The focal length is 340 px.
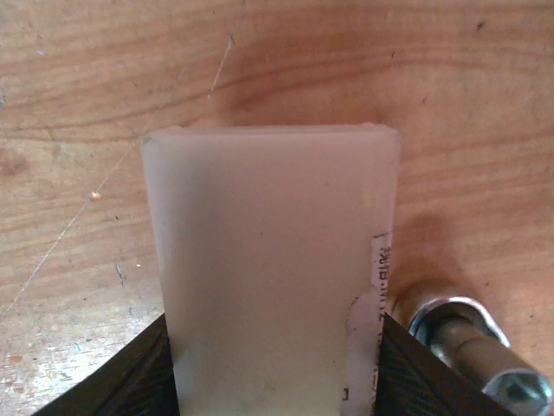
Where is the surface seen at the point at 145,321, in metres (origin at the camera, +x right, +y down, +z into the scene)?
(-0.040, 0.036, 0.105)

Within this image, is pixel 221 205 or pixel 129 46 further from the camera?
pixel 129 46

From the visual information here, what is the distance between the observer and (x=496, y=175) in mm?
101

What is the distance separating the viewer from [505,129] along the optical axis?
9.9 centimetres

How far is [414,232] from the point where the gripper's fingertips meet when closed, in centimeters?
5.0

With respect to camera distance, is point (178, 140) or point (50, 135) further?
point (50, 135)

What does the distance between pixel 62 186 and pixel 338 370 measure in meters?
0.088

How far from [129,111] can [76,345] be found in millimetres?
75

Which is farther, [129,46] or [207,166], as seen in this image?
[129,46]

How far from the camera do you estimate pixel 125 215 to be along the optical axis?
3.86 inches

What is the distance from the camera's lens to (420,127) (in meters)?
0.097

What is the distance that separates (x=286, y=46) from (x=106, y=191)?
6.5cm

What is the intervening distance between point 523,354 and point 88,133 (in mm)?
156

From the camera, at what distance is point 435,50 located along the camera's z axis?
0.093 metres

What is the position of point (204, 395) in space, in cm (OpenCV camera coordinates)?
(-1.5, 4.2, 7.3)

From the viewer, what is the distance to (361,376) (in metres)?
0.071

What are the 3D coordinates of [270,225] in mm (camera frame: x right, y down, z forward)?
(-1, 4, 62)

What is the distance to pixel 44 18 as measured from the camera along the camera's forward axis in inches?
3.42

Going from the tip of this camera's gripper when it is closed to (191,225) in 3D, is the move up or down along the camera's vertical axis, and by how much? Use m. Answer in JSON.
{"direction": "up", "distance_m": 0.029}

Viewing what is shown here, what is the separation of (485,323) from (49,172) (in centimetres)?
13.1

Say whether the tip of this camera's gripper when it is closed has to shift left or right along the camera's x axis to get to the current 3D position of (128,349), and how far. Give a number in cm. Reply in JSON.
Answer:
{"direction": "left", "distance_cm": 3.0}

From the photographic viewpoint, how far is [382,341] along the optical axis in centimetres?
7.1

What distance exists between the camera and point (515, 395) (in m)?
0.074

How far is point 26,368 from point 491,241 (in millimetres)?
153

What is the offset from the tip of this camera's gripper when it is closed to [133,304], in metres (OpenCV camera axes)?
(-0.044, -0.003, 0.008)
